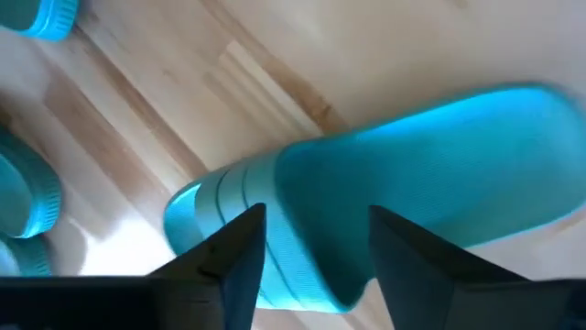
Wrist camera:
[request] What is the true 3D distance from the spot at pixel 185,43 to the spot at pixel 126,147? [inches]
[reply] roughly 4.2 in
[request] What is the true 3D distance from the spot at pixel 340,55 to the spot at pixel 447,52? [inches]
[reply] roughly 2.5 in
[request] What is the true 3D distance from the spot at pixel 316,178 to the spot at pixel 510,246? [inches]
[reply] roughly 5.0 in
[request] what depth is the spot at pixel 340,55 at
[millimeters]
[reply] 190 mm or so.
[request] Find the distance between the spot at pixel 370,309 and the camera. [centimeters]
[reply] It's 21.9 cm away.
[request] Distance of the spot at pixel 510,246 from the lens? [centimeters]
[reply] I'd estimate 18.3 cm.
